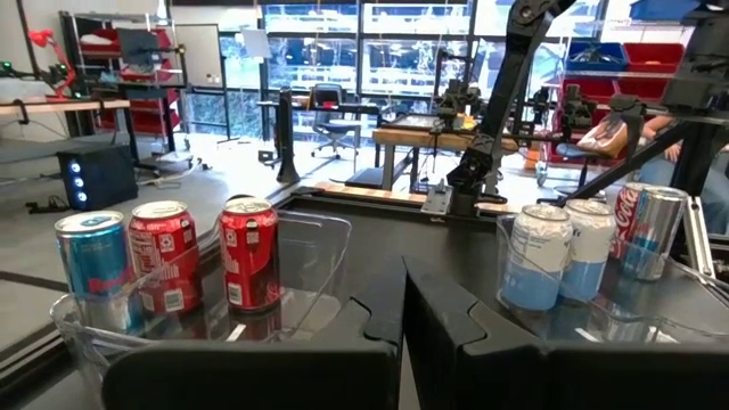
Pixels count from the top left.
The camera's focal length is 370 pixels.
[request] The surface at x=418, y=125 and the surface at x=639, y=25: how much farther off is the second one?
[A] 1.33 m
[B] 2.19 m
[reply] A
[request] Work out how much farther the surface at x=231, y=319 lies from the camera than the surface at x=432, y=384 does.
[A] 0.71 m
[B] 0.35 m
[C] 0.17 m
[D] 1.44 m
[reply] B
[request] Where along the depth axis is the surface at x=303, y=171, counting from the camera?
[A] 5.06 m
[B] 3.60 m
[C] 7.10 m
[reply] B
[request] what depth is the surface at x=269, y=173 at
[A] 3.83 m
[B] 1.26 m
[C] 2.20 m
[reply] A
